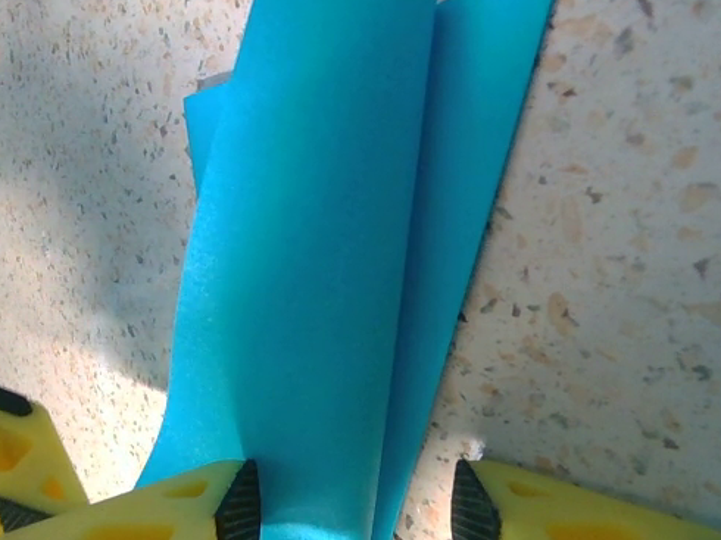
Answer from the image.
Tell me the sideways distance I'd have to cover to line up with the layered teal paper plane seen at column 350, row 147. A rough figure will do. Tell me briefly.
1 millimetre to the left, more or less.

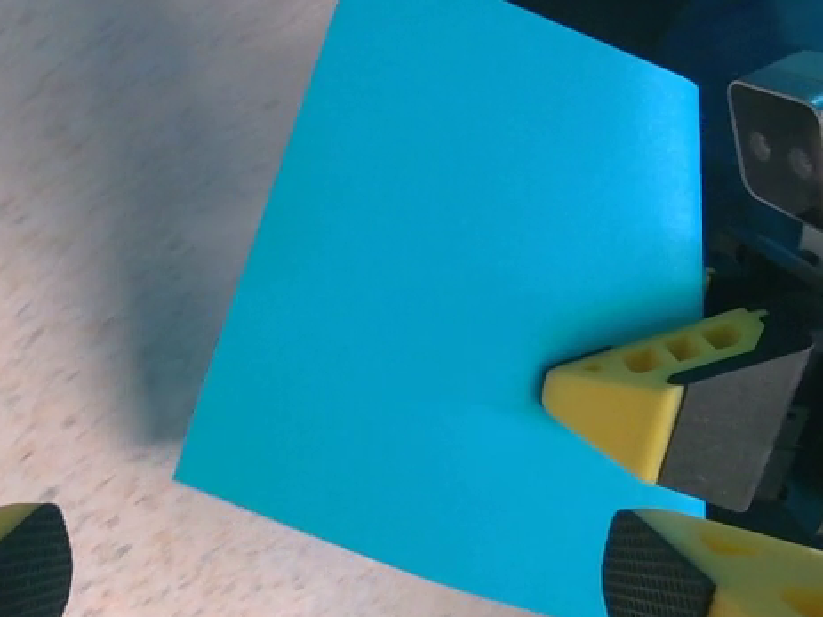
Tell me the sideways distance I'd have to cover to line up with the sharply focused blue paper seen at column 480, row 217. A rough figure will do. Tell me briefly.
42 millimetres to the right, more or less.

